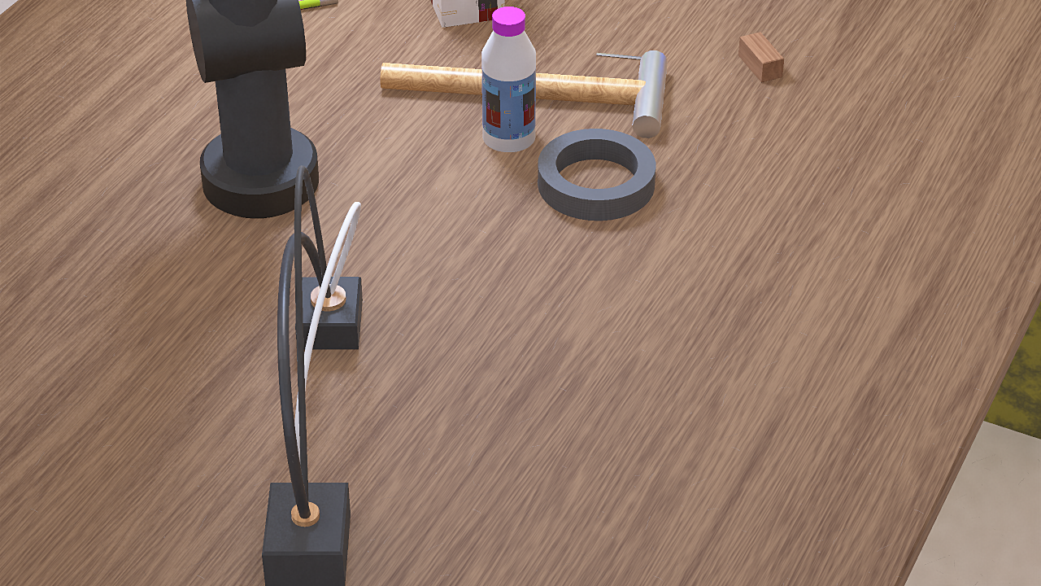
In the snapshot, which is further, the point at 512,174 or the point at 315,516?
the point at 512,174

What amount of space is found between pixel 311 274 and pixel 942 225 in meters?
0.57

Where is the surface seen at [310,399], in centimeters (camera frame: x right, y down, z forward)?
(-17.4, 8.8, 176.3)

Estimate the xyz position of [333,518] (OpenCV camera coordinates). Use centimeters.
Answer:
(-14.2, 17.0, 160.8)

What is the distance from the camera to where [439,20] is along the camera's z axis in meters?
2.19

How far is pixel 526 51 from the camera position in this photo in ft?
6.43

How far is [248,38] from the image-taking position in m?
1.83

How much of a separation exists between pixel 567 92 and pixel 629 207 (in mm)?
179

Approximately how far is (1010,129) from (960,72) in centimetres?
10.1

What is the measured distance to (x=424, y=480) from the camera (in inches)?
66.63

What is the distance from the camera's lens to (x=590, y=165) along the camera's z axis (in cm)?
200.5

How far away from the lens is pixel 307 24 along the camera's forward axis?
218.5cm

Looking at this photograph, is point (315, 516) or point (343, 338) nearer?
point (315, 516)

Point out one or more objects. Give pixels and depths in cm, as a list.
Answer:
- hammer (552, 87): 206.6 cm

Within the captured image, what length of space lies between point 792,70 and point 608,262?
0.36m

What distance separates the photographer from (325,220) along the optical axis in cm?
194.2

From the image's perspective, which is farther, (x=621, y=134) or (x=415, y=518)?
(x=621, y=134)

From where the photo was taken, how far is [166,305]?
185.2cm
